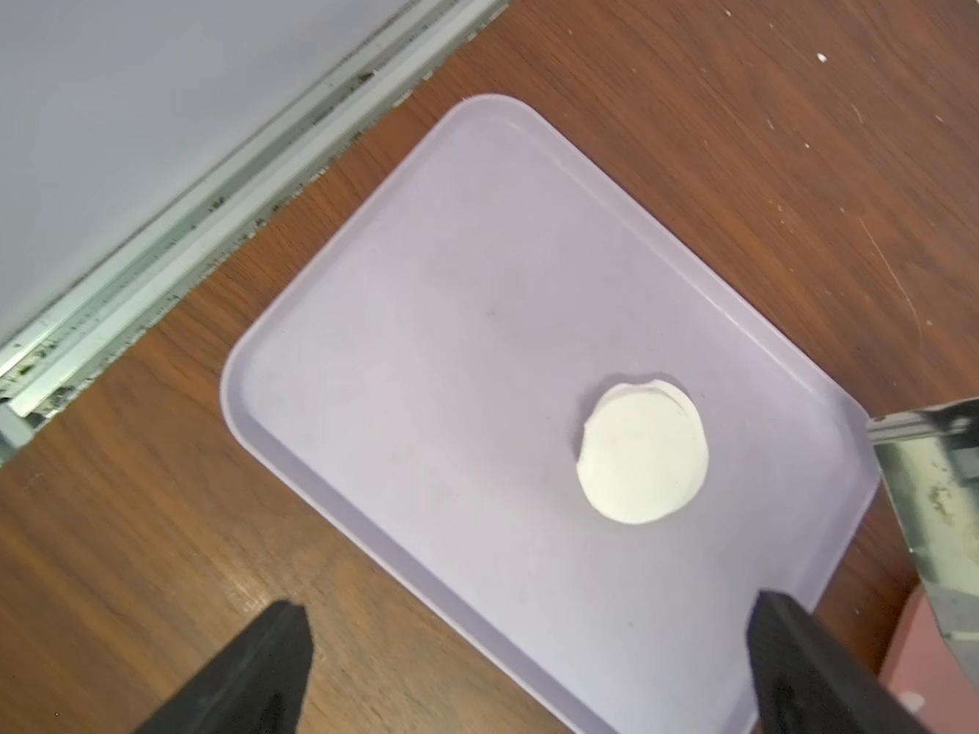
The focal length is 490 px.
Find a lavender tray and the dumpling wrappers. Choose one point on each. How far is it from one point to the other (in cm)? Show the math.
Lavender tray: pixel (410, 312), depth ≈ 27.0 cm
Dumpling wrappers: pixel (642, 452), depth ≈ 27.1 cm
Difference in the image plane ≈ 14.6 cm
Depth difference = 27.1 − 27.0 = 0.1 cm
Distance = √(difference in the image plane² + depth difference²) = √(14.6² + 0.1²) = 14.6 cm
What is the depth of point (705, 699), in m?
0.261
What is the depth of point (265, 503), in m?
0.243
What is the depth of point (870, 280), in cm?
32.8
